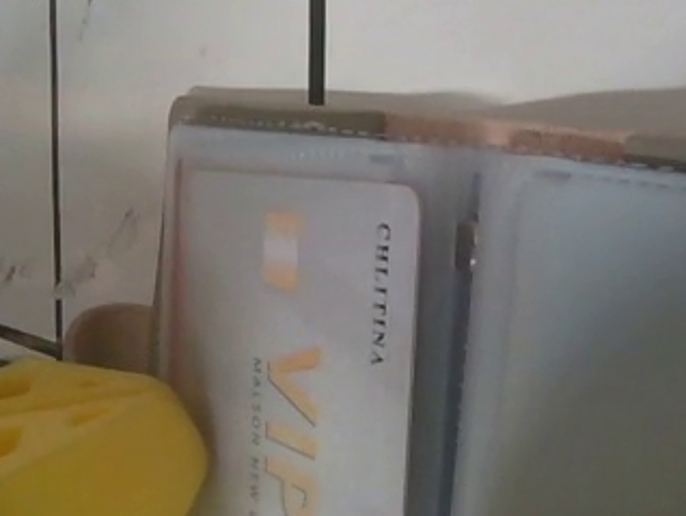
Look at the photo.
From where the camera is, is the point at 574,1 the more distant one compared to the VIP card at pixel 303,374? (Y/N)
N
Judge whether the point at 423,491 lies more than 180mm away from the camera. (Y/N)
N
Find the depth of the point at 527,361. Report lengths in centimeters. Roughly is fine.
9cm or so.
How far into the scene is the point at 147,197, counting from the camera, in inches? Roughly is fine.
The camera is 7in from the point at 147,197.
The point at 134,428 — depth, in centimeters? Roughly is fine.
Its depth is about 13cm.
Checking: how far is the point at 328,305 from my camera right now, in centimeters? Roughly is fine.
About 12cm from the camera.
